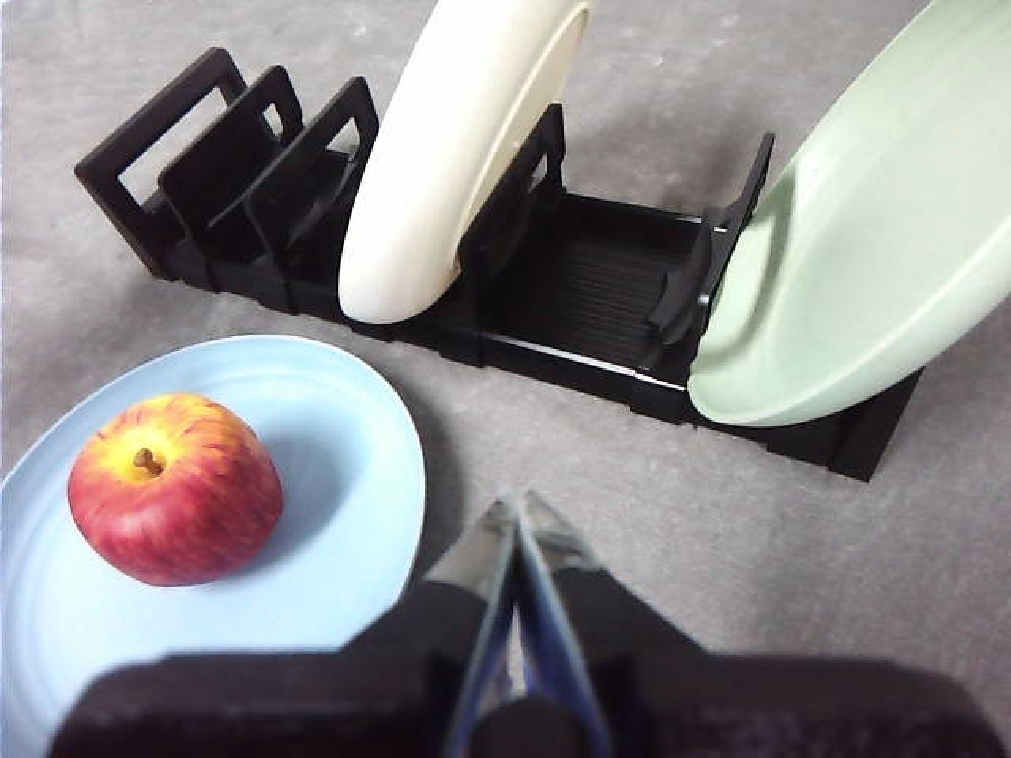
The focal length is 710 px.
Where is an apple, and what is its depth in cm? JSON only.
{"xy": [176, 488], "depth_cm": 25.4}
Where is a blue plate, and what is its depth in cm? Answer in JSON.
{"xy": [340, 523], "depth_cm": 30.5}
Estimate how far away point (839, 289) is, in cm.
27.9
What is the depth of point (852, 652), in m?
0.252
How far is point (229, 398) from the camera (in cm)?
35.4
